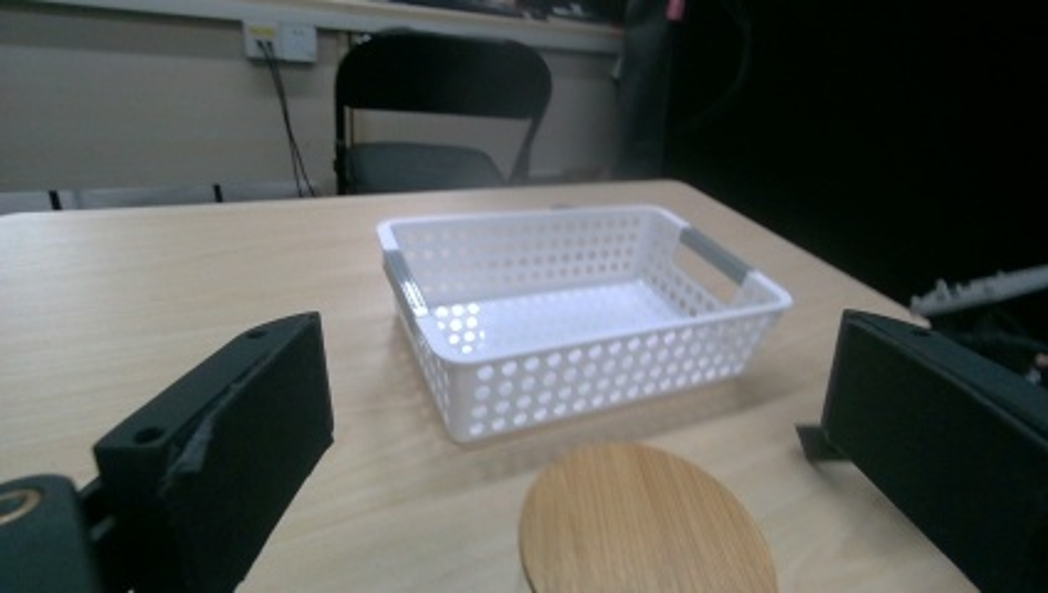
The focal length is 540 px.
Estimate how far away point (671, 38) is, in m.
1.593
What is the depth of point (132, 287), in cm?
41.2
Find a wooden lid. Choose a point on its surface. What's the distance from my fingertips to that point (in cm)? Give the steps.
Where the fingertips would meet: at (572, 327), depth ~ 11.2 cm
Wooden lid: at (646, 525), depth ~ 14.4 cm
Forward = object depth - fingertip depth = 14.4 - 11.2 = 3.2 cm
Right of the fingertips ~ 2.3 cm
Down from the fingertips ~ 5.6 cm
Straight-line distance = sqrt(forward**2 + right**2 + down**2) = sqrt(3.2**2 + 2.3**2 + 5.6**2) = 6.8 cm
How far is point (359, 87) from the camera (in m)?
1.099
